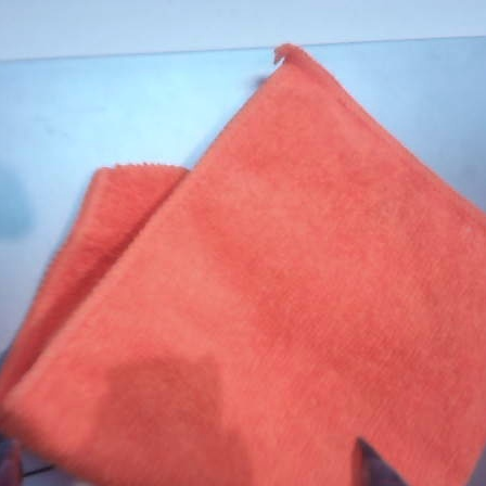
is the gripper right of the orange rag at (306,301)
no
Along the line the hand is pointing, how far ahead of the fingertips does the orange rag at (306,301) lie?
8.3 centimetres
